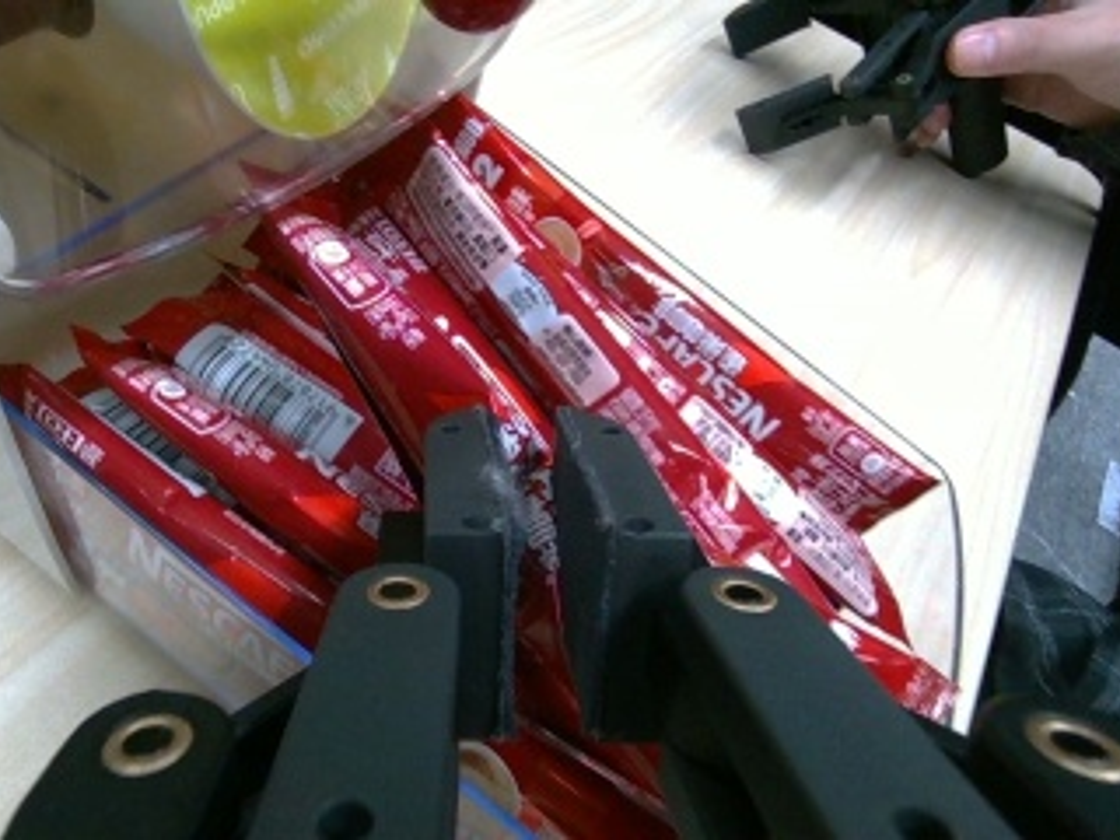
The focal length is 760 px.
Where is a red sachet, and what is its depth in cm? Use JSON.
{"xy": [96, 428], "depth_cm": 12.2}
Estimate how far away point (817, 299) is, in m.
0.297
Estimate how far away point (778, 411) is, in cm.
16.7
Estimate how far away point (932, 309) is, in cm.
31.0
